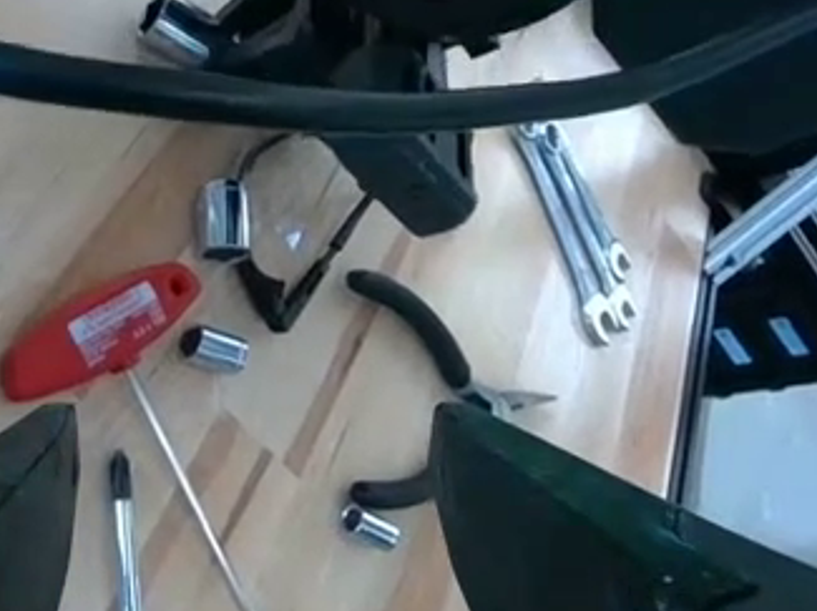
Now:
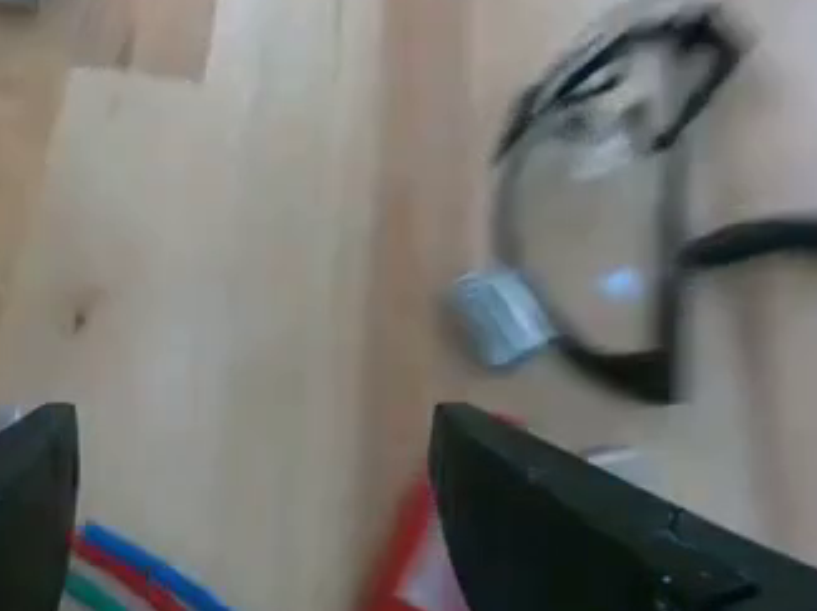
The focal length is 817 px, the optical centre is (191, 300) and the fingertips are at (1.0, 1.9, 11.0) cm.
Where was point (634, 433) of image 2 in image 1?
[251, 336]
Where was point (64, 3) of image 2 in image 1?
out of view
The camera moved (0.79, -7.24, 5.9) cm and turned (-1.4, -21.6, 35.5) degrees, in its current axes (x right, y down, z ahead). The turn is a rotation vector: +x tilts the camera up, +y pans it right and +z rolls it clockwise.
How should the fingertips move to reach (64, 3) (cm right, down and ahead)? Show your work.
Same point in image 1: out of view, so can't triangulate
Depth ≈ 27.7 cm
Right of the camera = (x - centre x) · depth / focal length = (64 - 191) · 27.7 / 817 = -4.3 cm
Down from the camera = (y - centre y) · depth / focal length = (3 - 300) · 27.7 / 817 = -10.1 cm
From the fingertips = (right, down, depth) - fingertips = (-4.3, -10.1, 27.7) - (1.0, 1.9, 11.0) = (-5.3, -12.0, 16.7) cm
Would closing now pinch that exact spot? no
